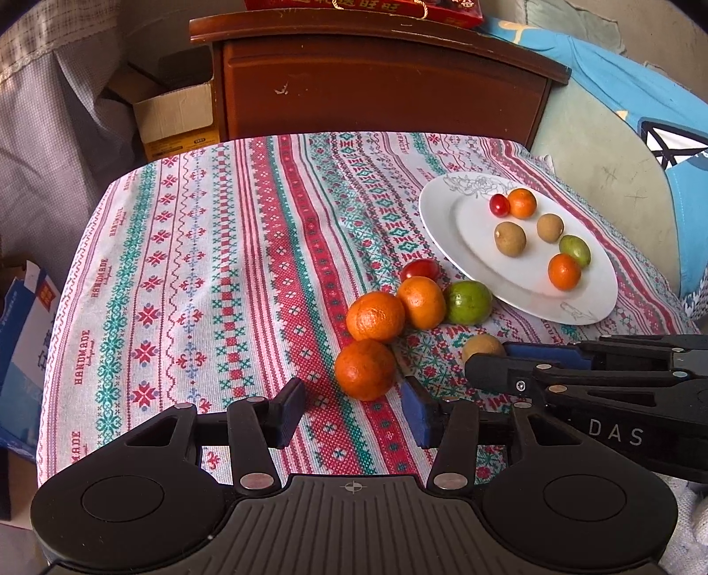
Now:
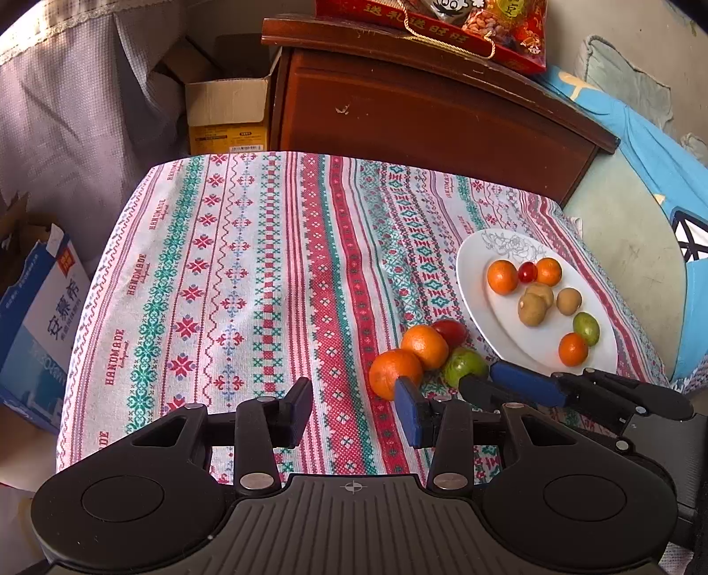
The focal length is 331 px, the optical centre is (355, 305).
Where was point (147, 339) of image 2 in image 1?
[111, 334]
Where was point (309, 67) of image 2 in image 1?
[240, 57]
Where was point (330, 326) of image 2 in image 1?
[292, 287]
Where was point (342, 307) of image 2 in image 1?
[302, 267]
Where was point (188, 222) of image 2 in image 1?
[145, 222]
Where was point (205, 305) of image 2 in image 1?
[164, 291]
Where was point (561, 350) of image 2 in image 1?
[551, 274]
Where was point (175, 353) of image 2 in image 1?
[138, 342]
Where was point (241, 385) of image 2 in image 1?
[204, 361]
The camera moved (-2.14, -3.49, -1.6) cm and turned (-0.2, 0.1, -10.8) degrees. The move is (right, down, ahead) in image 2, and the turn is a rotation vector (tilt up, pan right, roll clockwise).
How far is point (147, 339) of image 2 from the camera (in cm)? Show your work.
In image 1: (111, 334)
Lens distortion: too large to triangulate
Depth ≈ 18.8 cm
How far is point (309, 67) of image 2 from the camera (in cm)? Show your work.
In image 1: (240, 57)
Lens distortion: too large to triangulate
Depth ≈ 27.1 cm
